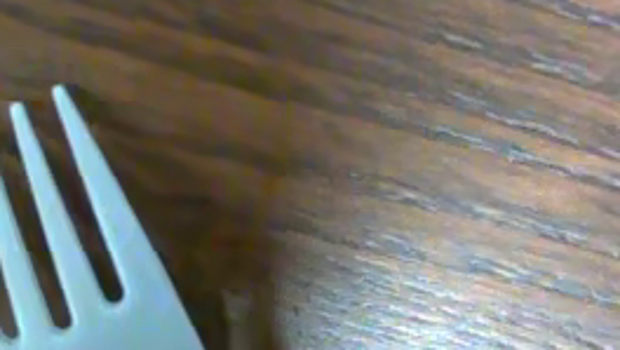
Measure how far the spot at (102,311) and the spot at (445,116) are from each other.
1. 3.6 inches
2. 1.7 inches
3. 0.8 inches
2
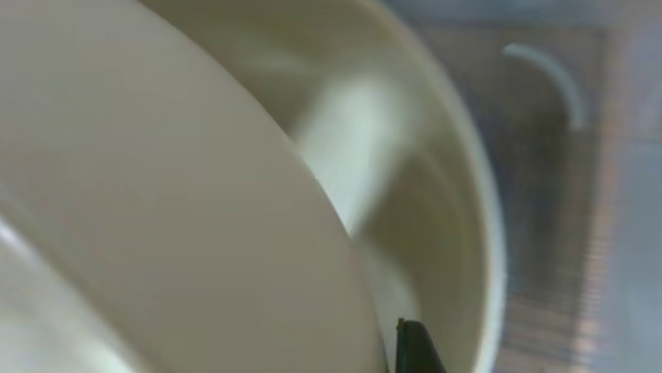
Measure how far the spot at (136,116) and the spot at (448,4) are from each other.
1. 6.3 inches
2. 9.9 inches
1
